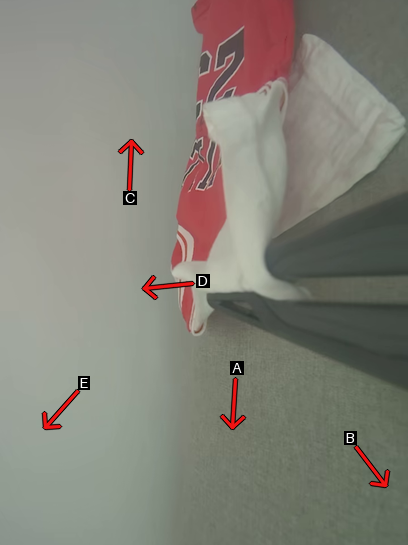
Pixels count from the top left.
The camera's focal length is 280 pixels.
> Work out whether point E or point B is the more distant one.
Point E
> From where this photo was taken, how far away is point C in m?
0.433 m
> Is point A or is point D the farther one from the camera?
Point D
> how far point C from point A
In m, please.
0.414 m
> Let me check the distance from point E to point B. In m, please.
0.359 m
